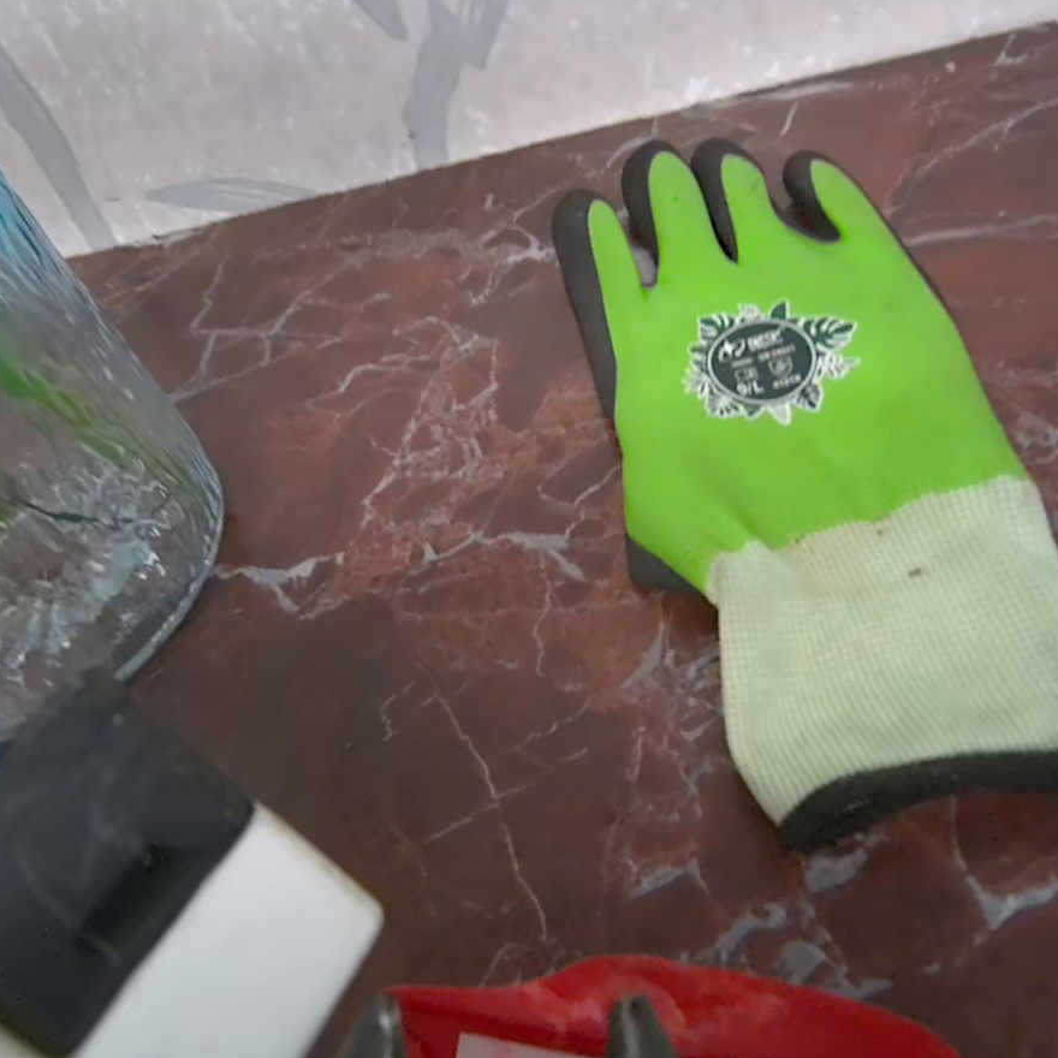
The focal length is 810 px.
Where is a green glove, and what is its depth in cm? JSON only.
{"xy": [827, 485], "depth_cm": 20.7}
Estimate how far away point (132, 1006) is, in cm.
8.3
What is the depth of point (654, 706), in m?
0.20
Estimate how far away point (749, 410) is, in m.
0.22
